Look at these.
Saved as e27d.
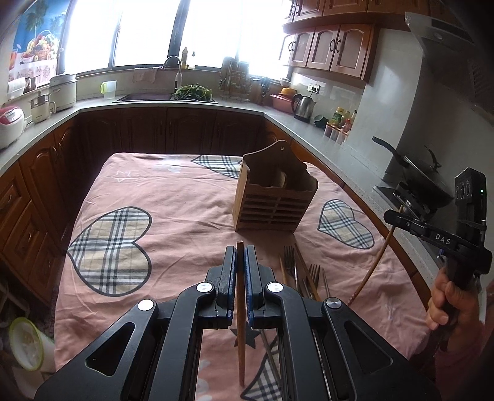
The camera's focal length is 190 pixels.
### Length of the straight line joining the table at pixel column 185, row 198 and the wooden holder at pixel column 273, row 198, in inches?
8.2 inches

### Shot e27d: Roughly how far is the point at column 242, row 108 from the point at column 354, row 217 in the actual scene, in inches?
43.5 inches

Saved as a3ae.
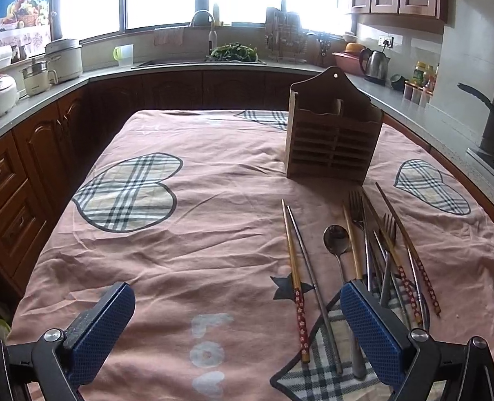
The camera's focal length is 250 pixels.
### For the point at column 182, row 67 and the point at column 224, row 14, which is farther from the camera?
the point at column 224, row 14

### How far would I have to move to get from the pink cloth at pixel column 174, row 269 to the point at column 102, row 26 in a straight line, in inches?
91.3 inches

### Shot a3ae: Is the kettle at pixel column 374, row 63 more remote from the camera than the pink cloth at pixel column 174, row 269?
yes

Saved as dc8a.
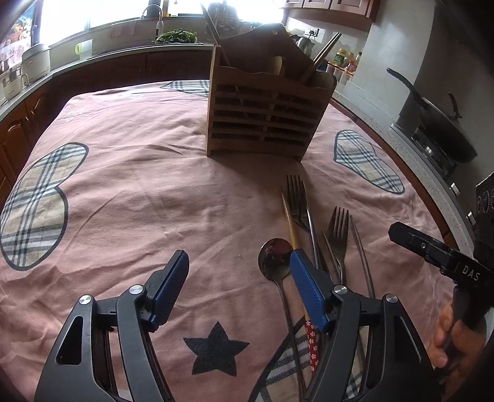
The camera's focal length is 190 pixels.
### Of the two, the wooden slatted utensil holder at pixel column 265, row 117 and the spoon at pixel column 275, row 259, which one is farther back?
the wooden slatted utensil holder

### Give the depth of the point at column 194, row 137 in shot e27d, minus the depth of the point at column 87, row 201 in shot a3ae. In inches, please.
40.0 inches

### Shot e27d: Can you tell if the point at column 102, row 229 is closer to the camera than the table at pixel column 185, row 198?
yes

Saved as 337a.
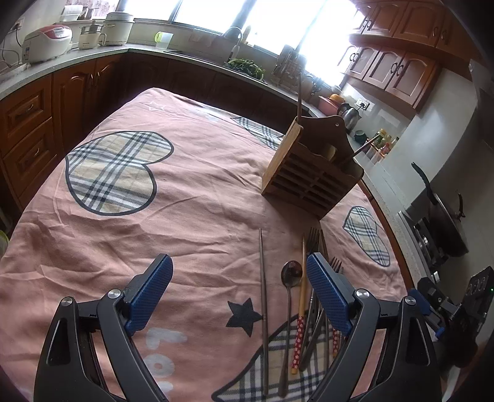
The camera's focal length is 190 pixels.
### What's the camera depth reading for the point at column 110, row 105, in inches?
41.1 inches

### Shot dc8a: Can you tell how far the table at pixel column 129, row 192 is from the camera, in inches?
6.9 inches

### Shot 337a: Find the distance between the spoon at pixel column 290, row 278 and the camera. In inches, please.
9.3 inches

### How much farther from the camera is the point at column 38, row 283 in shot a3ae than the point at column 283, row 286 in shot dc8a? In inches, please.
2.1 inches

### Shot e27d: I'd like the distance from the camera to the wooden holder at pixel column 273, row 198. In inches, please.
13.8 inches

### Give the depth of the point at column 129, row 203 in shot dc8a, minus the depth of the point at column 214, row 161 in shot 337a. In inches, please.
-7.1 inches

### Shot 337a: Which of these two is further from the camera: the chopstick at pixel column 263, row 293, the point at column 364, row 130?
the point at column 364, row 130

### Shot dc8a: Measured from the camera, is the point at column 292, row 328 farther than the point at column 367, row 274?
no

